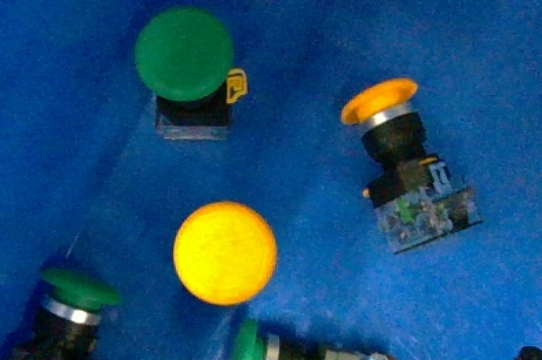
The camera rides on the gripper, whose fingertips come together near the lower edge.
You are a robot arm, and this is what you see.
1. how far r the fingers from the yellow button at pixel (224,252)
(in centimetres) Just the number.
10
